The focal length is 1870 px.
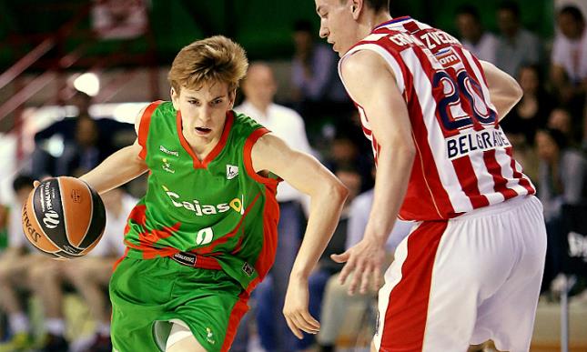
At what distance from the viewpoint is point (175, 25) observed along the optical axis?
23.9 meters

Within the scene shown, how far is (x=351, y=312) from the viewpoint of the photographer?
15.1m

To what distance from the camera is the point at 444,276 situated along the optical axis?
6.07 m

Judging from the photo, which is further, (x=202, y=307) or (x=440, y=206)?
(x=202, y=307)

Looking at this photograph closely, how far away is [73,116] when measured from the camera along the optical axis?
19906 mm

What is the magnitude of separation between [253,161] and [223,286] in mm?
593

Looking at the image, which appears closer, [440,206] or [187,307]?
[440,206]

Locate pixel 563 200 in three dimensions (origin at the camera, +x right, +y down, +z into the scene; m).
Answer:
(2.02, 0.18, 14.02)

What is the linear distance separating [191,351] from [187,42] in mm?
16172

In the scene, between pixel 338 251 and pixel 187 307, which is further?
pixel 338 251

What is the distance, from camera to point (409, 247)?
20.6 feet

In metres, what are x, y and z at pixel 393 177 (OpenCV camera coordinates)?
(0.30, 0.01, 5.60)

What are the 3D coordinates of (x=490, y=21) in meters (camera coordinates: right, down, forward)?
(2.21, -1.74, 21.02)

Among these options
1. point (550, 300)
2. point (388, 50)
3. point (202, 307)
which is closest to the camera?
point (388, 50)

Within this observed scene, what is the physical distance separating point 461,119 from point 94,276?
9.57 metres

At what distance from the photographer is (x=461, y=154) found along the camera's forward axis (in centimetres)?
616

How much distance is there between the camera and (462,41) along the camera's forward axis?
17078 millimetres

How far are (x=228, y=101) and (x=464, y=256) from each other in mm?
1817

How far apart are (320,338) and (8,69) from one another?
399 inches

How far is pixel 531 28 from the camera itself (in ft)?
67.3

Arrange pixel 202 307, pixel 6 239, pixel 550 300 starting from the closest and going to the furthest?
1. pixel 202 307
2. pixel 550 300
3. pixel 6 239

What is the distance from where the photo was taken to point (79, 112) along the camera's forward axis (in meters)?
17.3

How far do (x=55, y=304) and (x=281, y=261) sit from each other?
264cm
